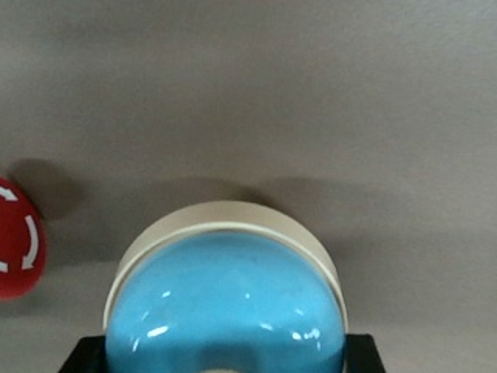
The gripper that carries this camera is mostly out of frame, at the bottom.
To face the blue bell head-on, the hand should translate 0.3cm right and 2.1cm up.
